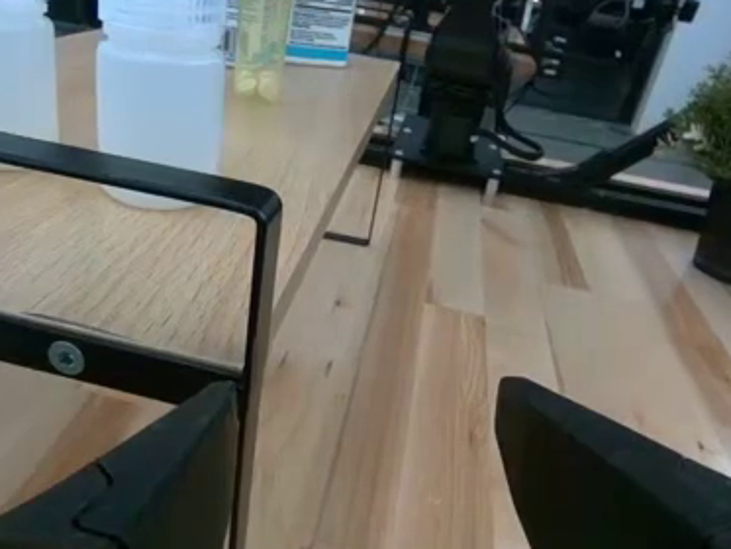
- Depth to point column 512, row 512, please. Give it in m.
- About 0.298 metres.
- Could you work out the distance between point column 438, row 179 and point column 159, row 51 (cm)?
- About 59.8 centimetres.
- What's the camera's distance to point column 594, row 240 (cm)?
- About 64.3 centimetres.
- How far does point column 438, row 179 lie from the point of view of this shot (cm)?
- About 73.2 centimetres.
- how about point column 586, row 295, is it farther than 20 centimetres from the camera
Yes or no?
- Yes.
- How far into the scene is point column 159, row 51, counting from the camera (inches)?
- About 5.9 inches.
